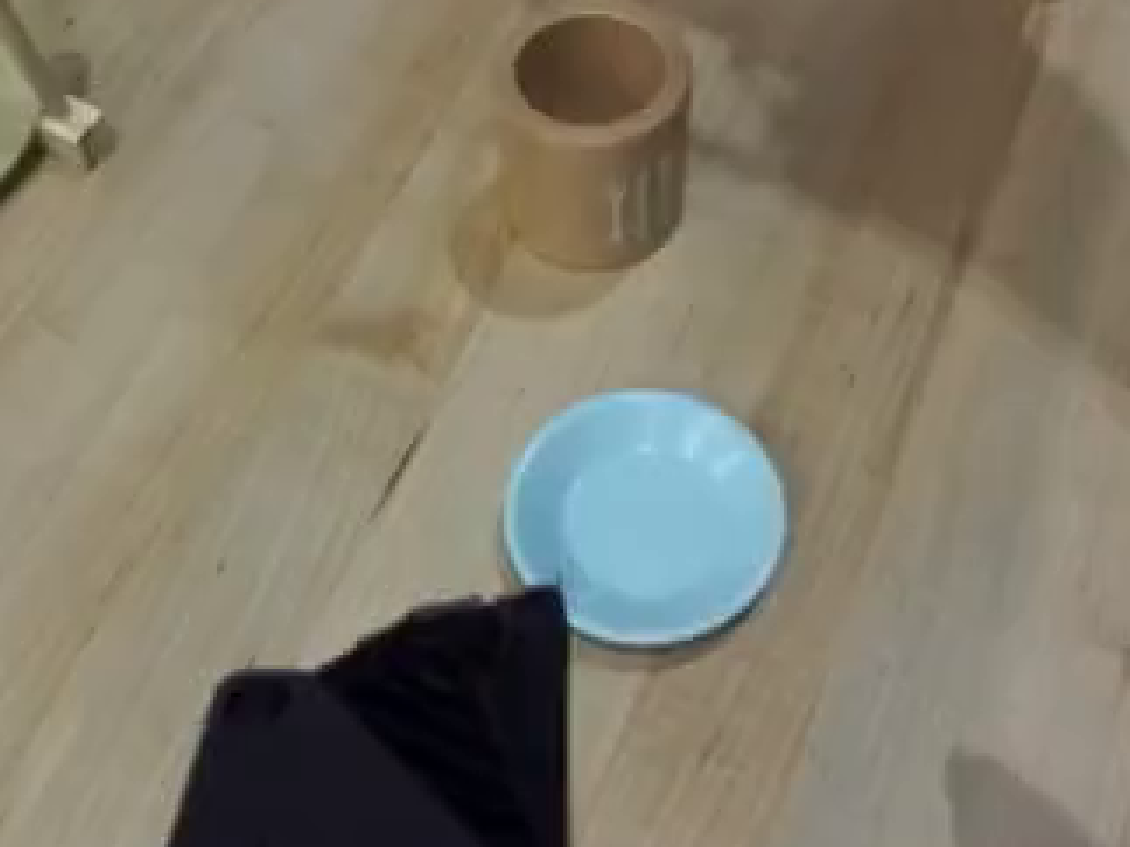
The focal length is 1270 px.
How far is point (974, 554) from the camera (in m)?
0.360
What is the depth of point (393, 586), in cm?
35.9
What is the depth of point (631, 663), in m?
0.348
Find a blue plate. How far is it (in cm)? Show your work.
Position in the image: (652, 516)
Edges: (502, 518), (785, 518)
Span in pixels = 785 - 502 = 283 px
Real span: about 7.9 cm
Distance = focal length * real span / span in pixels = 1270 * 7.9 / 283 = 35.5 cm
